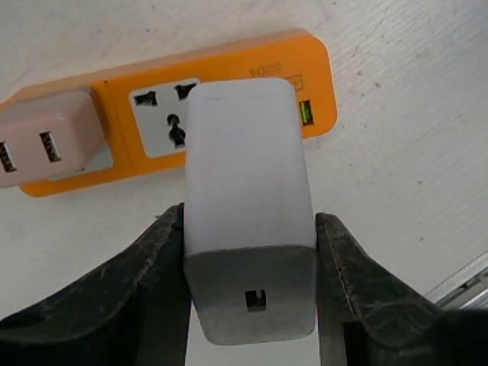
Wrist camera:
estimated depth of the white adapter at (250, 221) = 4.9 inches
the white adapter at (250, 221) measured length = 2.9 inches
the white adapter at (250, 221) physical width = 1.2 inches
